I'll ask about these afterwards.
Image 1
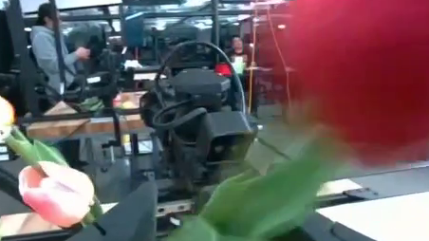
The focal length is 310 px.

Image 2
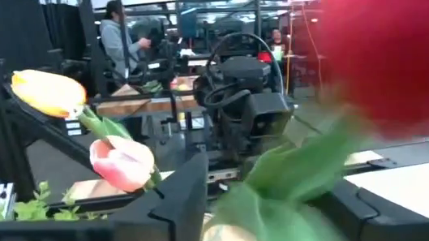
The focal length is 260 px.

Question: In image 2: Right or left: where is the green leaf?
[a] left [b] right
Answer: a

